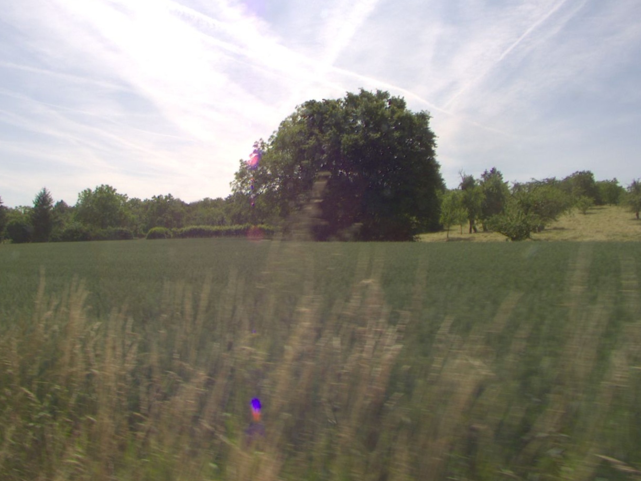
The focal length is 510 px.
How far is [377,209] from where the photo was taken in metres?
41.1

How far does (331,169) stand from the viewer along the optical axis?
44.8m

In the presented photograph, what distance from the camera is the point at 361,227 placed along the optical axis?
4244 centimetres

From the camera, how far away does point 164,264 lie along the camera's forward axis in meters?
12.2

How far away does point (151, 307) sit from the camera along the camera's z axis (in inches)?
209

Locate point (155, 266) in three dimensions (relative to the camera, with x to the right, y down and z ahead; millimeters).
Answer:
(-4006, 591, 12085)

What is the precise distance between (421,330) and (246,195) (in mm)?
48862

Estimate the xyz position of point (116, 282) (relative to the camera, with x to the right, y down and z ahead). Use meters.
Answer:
(-3.55, 0.71, 8.59)

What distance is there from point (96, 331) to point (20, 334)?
0.58 m

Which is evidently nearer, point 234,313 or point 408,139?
point 234,313

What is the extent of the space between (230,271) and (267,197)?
3875 cm

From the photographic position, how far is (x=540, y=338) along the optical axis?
366 centimetres

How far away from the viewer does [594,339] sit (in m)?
3.90

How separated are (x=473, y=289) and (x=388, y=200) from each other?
36416 mm

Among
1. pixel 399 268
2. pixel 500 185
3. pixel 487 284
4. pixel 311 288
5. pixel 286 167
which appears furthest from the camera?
pixel 500 185

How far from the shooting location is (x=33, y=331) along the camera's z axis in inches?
160

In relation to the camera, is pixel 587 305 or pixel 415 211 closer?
pixel 587 305

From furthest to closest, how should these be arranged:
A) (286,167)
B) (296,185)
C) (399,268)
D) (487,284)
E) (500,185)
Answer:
(500,185) > (296,185) > (286,167) > (399,268) > (487,284)

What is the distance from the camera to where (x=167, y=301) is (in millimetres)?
5656

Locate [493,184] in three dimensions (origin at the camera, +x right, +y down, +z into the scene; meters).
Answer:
(24.83, -7.86, 79.42)

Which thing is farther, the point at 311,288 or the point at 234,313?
the point at 311,288

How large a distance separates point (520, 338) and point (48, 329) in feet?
12.2

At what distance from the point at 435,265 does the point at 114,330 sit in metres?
7.16
